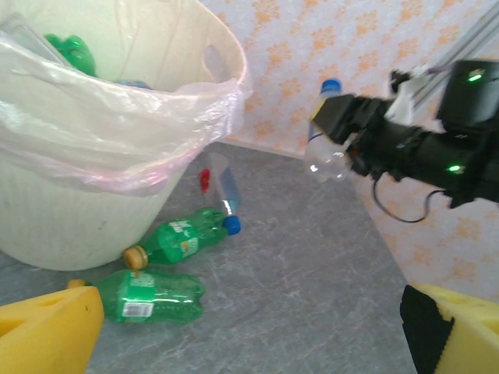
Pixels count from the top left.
gripper tip distance to the labelled bottle near column 134, row 296: 0.300 metres
gripper tip distance to the blue-capped bottle near column 326, row 160: 0.324 metres
gripper tip distance to the bin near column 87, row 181: 0.201 metres
